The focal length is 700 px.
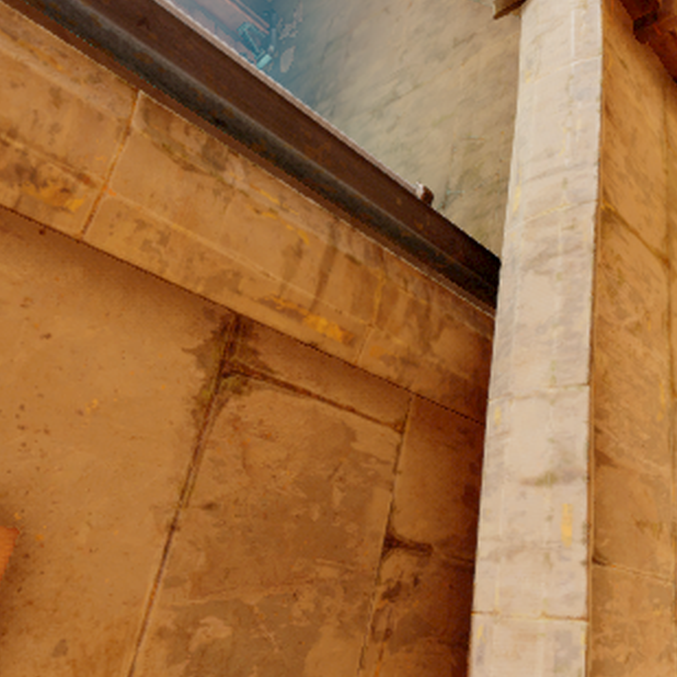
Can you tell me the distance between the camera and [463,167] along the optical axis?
4416 mm

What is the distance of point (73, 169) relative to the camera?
56.3 inches

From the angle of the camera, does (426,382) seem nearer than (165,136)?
No

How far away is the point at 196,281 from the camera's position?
5.21 feet

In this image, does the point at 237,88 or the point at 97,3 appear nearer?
the point at 97,3

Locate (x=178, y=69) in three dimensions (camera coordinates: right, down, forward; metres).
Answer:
(-0.34, -0.60, 1.68)

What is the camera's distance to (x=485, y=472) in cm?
196

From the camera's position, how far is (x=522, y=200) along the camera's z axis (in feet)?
7.24

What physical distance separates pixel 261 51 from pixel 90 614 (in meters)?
6.93

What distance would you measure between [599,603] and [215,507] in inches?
38.9

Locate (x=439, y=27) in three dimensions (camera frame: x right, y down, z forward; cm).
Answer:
(80, -236, 527)

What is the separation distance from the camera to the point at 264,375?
5.81ft

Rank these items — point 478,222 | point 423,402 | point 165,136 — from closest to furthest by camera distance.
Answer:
point 165,136 → point 423,402 → point 478,222

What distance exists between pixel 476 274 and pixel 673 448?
0.89m

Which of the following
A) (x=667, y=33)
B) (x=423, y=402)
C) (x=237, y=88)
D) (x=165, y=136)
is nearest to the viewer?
(x=165, y=136)

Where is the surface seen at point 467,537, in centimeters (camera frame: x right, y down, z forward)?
(42, 63, 218)

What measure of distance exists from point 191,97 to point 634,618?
1.78m

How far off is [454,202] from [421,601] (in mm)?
2876

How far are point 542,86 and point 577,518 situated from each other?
150 cm

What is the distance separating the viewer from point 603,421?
6.25 ft

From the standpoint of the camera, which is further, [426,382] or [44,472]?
[426,382]

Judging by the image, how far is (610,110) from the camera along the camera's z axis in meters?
2.34

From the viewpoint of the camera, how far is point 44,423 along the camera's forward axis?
1.46 meters
